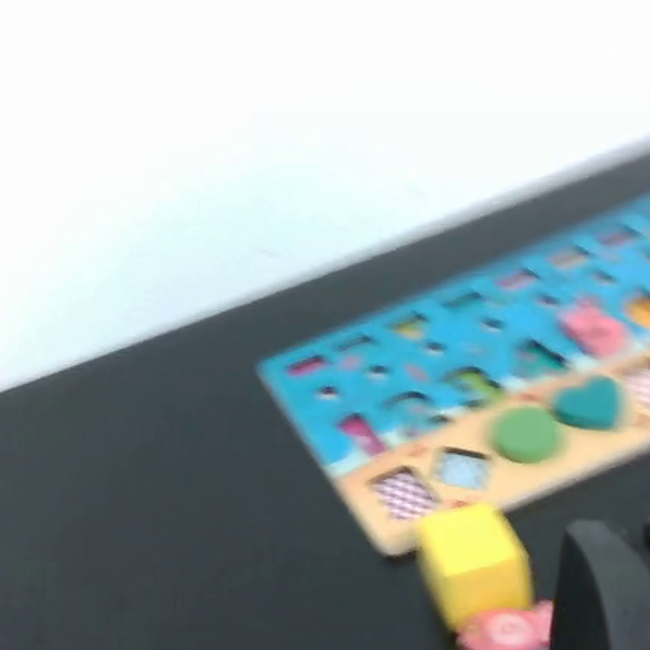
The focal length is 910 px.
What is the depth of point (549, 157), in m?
0.70
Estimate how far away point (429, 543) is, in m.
0.40
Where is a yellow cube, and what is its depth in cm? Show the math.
Location: (471, 557)
Opposite edges: (456, 507), (489, 610)
Span in the image = sqrt((489 - 456)**2 + (610 - 507)**2) = 108 px
Real span ~ 4.6 cm
Depth = focal length * real span / span in the image = 910 * 4.6 / 108 = 38.8 cm
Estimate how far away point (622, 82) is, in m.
0.69
